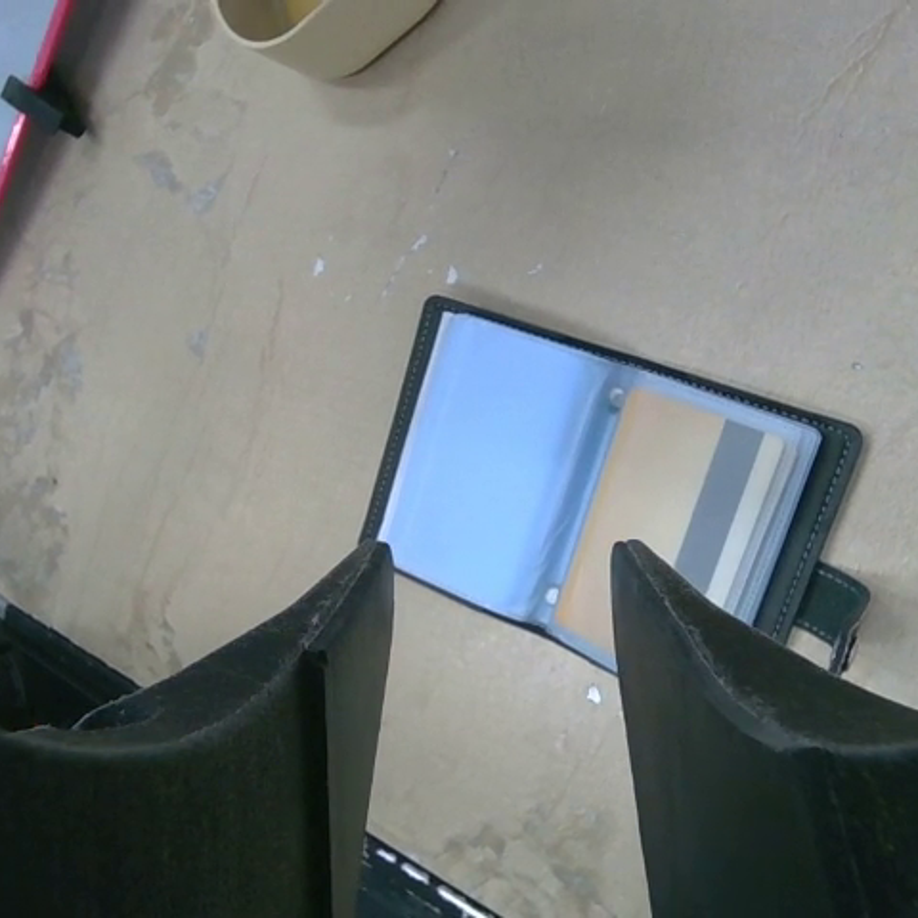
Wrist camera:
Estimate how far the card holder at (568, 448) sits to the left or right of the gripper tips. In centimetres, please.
The off-center distance of the card holder at (568, 448) from the gripper centerline is 2.2 cm right.
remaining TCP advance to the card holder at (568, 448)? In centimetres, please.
The along-axis distance from the fingertips to the card holder at (568, 448) works out to 10.0 cm.
